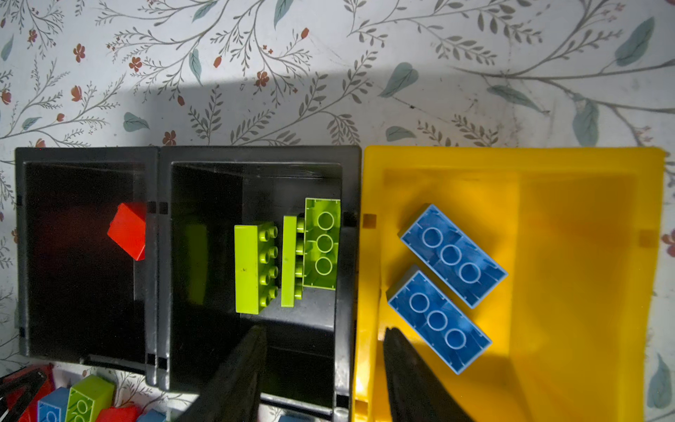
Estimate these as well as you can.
(1) Let me know if the smooth yellow bin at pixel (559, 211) or the green brick at pixel (256, 271) is nearer to the fingertips.
Solution: green brick
